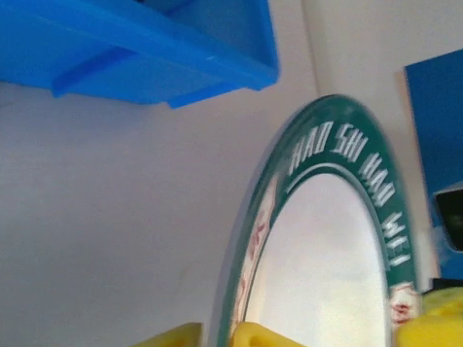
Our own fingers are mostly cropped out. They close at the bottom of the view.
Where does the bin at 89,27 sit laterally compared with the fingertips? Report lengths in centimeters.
Should be 4.1 centimeters to the left.
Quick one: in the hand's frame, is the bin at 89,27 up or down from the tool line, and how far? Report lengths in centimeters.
The up/down offset of the bin at 89,27 from the tool axis, in gripper coordinates, is 6.9 centimeters up.
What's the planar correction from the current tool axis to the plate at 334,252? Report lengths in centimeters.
Move the gripper 5.5 centimeters to the right and 2.3 centimeters down.
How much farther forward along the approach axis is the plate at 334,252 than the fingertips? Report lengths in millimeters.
76 millimeters in the pointing direction.
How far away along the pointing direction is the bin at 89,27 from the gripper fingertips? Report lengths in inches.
Around 2.6 inches to go.
